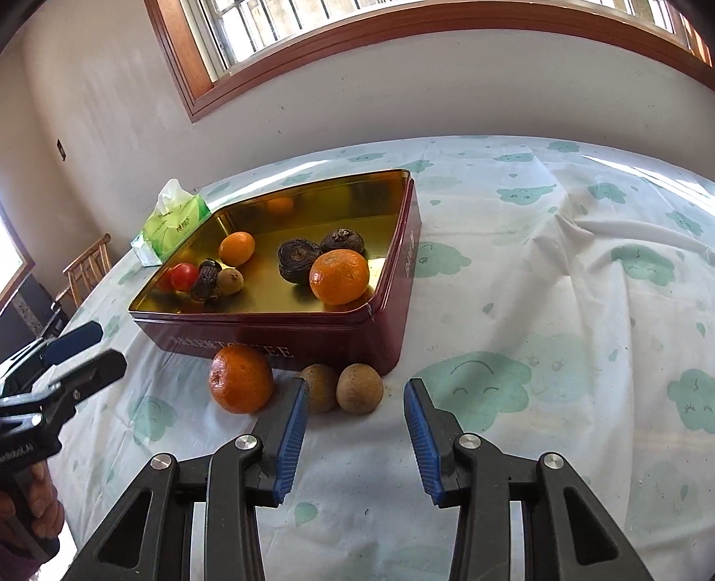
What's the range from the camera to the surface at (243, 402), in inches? 5.5 in
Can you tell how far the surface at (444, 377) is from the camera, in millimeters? 141 mm
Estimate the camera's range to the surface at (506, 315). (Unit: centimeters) 15.3 cm
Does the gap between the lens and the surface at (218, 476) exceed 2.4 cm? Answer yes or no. yes
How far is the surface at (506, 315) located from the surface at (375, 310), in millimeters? 81 mm
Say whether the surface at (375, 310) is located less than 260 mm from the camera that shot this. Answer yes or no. yes
